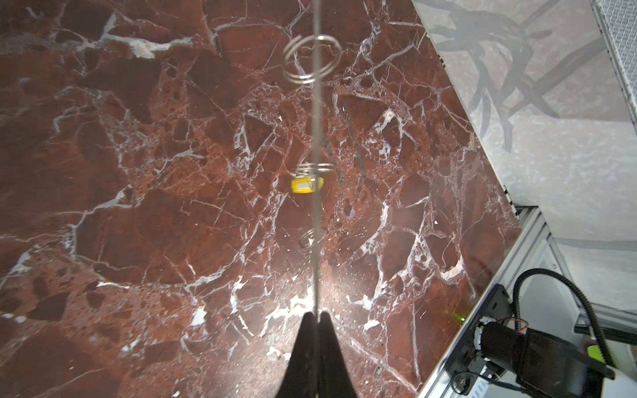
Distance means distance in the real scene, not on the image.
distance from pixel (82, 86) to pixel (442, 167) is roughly 51.9 cm
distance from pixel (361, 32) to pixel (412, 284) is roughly 40.3 cm
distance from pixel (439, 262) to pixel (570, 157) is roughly 32.7 cm
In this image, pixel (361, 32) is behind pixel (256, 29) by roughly 6.5 cm.
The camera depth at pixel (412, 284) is 38.0 cm.
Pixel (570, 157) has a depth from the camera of 43.4 cm.
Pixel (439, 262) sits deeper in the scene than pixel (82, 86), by 17.4 cm.
